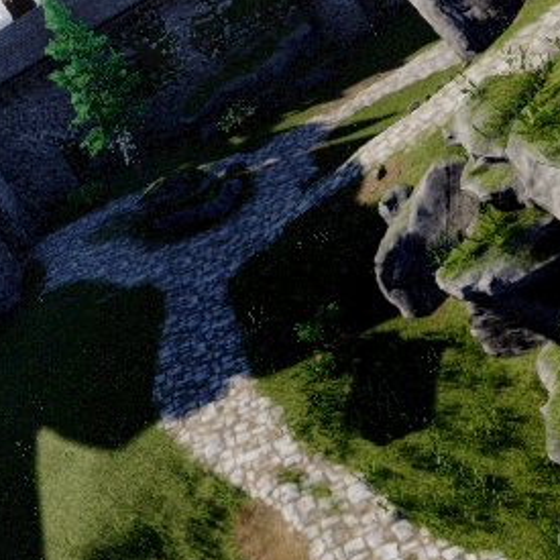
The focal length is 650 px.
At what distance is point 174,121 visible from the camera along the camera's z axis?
40545 millimetres

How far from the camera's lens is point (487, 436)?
12.6 meters

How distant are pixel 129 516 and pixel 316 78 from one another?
2595cm

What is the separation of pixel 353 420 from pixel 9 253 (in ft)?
76.2

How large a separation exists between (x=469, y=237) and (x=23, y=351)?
662 inches

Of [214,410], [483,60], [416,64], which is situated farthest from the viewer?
[416,64]

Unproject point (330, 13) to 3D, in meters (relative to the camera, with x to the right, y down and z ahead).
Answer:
(2.53, -15.13, 38.27)

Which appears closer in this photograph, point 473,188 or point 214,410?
point 473,188

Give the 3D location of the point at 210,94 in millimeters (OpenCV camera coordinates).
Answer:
(-3921, -9971, 34978)

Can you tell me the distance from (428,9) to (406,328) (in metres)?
10.9

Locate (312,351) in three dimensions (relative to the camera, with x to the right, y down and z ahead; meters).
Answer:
(0.65, 1.75, 16.52)

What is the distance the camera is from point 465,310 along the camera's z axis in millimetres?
15008

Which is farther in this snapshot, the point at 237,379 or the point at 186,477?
the point at 237,379

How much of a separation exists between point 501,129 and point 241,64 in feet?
81.7

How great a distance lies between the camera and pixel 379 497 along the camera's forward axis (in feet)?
40.5

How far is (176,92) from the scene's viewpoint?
39762mm

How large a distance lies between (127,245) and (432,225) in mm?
15987

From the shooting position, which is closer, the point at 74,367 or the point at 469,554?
the point at 469,554

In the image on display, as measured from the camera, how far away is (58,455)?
1753cm

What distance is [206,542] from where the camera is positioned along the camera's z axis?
1387 centimetres

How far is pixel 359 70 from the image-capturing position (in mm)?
33851

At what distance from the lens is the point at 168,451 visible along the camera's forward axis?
624 inches

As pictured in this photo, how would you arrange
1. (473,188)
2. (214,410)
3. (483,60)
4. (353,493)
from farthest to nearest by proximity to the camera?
(483,60)
(214,410)
(473,188)
(353,493)
